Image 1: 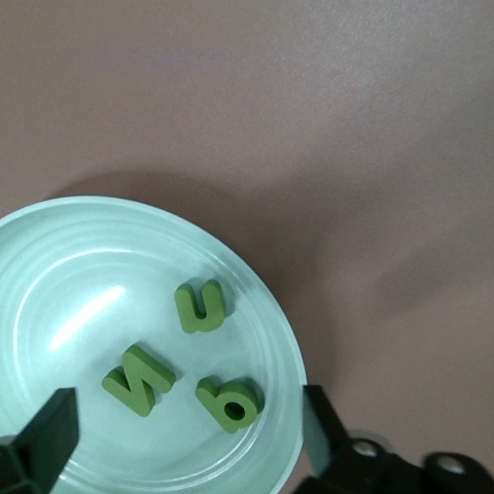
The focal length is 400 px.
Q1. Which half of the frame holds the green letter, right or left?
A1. Left.

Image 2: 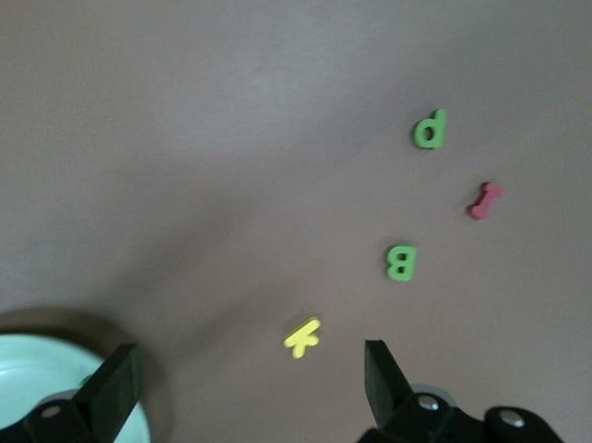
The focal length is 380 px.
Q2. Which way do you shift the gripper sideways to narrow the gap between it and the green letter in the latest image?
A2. Right.

